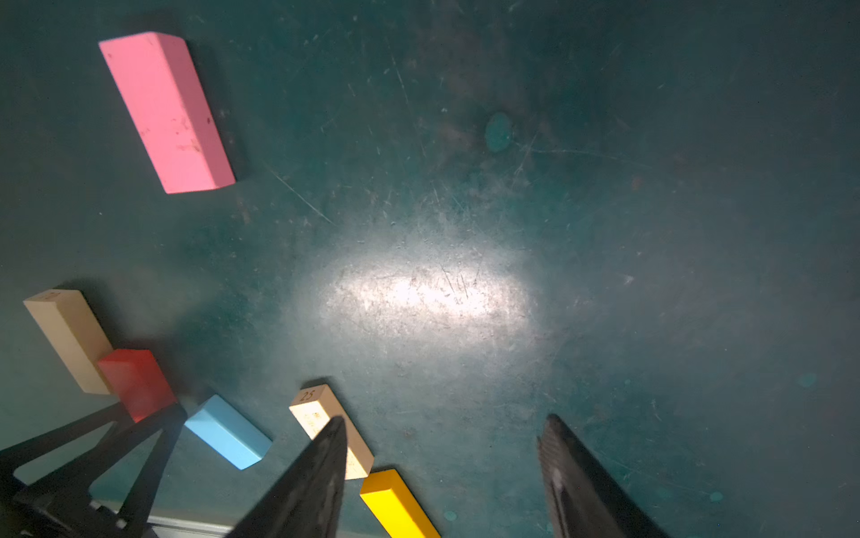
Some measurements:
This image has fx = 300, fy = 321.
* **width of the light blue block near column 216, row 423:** 3.2 cm.
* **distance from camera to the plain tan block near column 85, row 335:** 20.8 cm.
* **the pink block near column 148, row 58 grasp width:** 3.3 cm.
